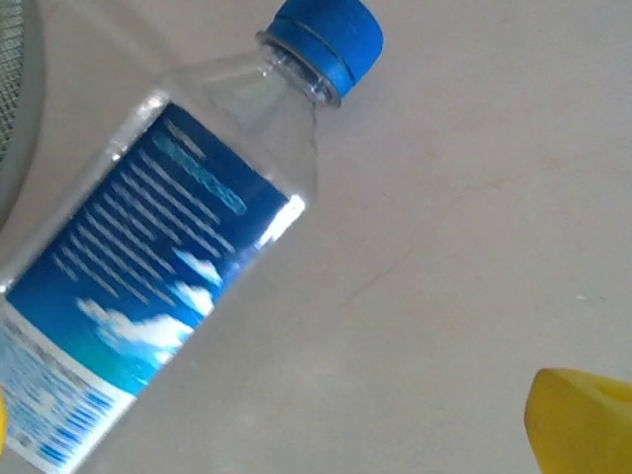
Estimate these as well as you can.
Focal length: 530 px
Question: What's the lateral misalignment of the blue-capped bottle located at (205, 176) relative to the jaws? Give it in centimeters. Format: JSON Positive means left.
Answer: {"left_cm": 1.3}

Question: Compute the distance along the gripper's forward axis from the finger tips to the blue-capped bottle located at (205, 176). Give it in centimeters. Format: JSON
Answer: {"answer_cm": 4.5}

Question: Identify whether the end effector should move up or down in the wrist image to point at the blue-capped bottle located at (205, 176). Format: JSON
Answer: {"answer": "up"}

